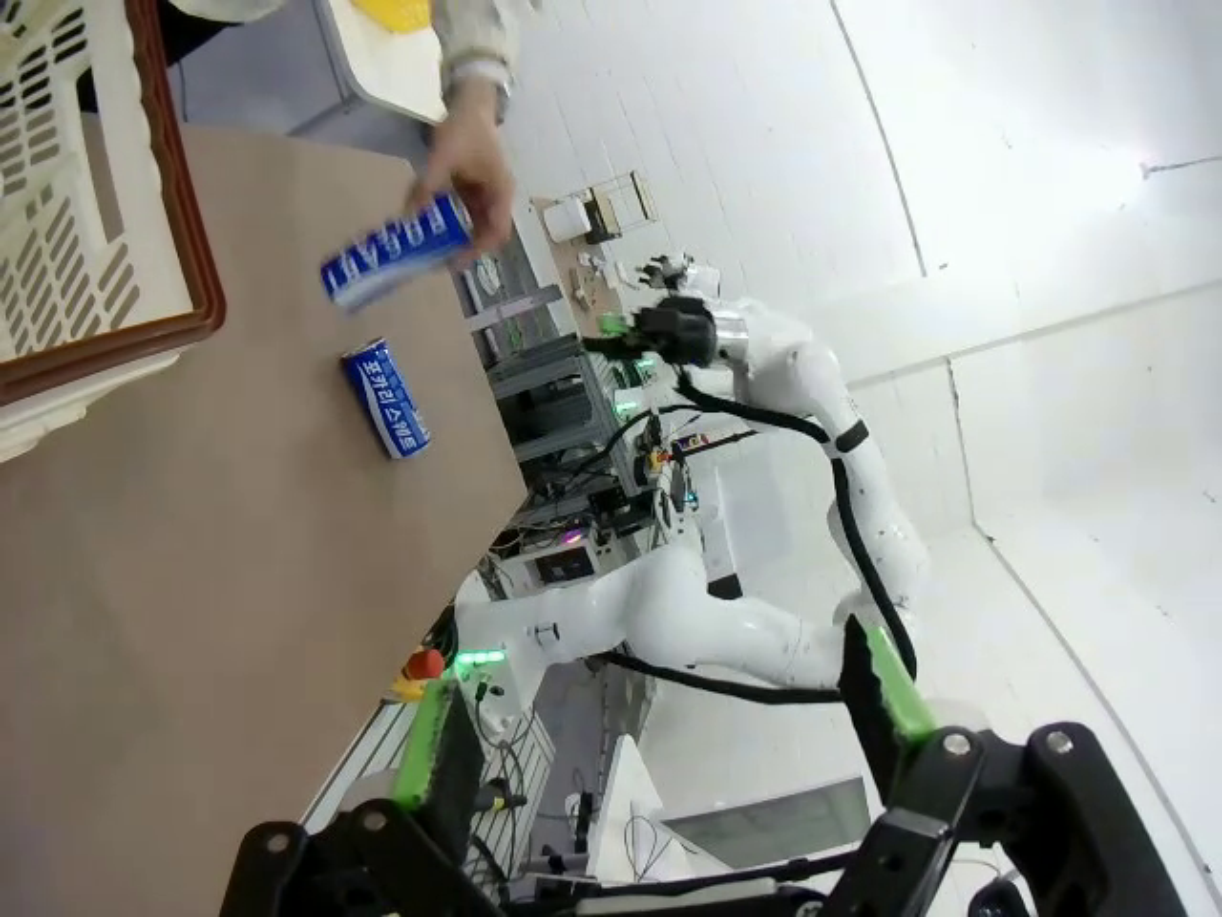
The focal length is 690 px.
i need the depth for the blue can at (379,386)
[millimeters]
722 millimeters or so.

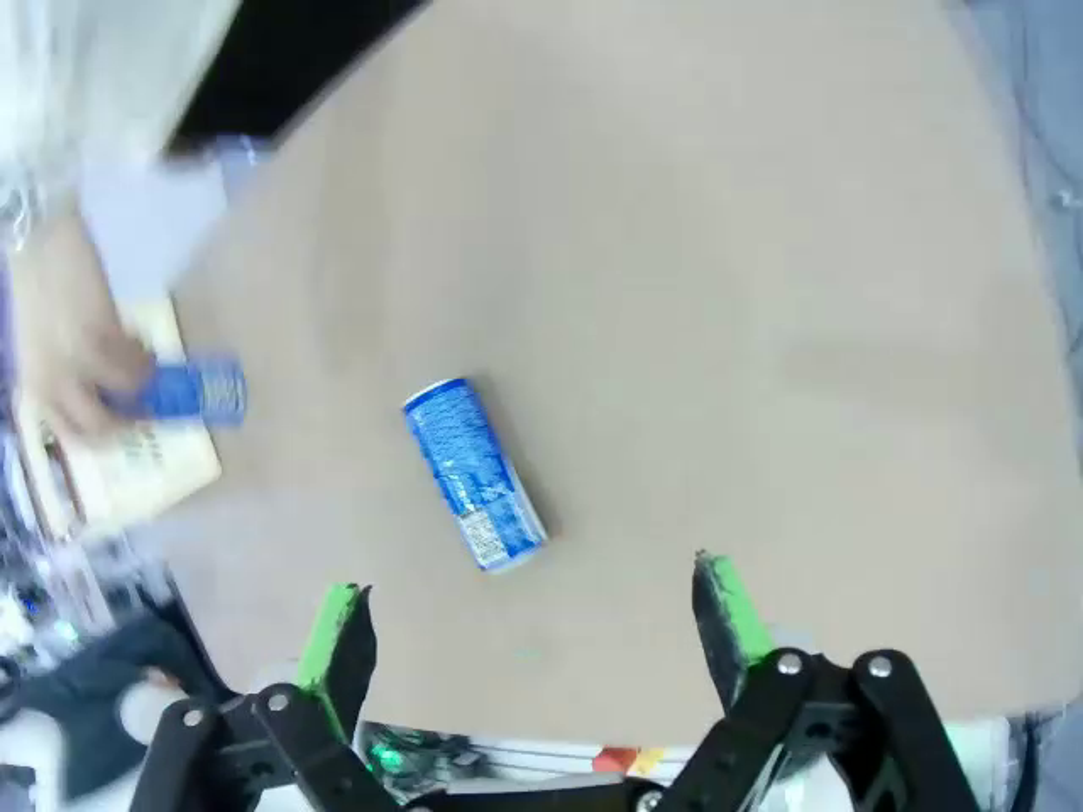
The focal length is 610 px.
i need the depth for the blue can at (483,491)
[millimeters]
403 millimeters or so.

